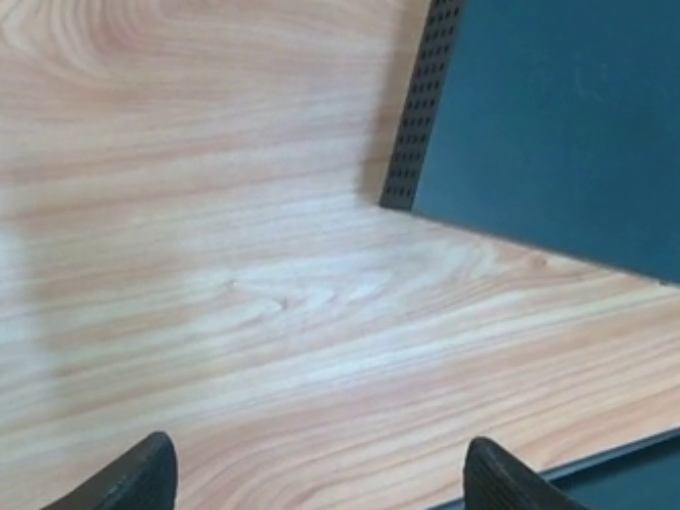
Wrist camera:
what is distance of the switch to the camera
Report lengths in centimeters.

23

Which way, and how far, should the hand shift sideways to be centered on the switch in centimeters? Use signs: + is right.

+10

